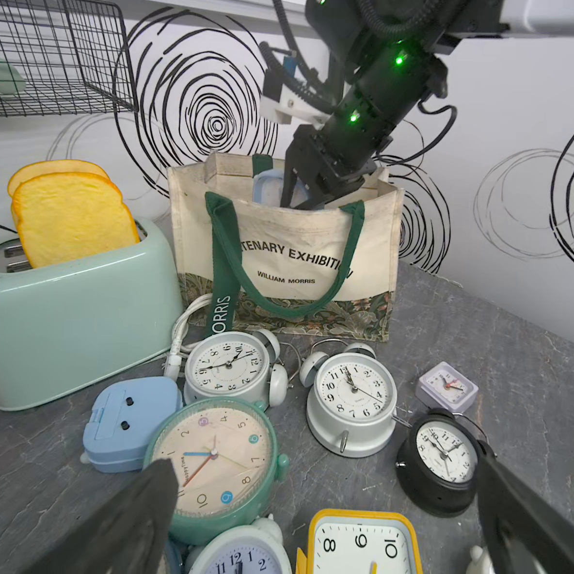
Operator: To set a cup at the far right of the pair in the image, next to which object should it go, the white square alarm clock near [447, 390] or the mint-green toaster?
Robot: The white square alarm clock.
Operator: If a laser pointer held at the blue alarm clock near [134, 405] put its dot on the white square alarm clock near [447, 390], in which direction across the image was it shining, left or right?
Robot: Right.
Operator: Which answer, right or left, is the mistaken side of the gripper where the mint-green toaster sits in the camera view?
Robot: Right.
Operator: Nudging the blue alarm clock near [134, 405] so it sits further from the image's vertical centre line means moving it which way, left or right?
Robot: Left.
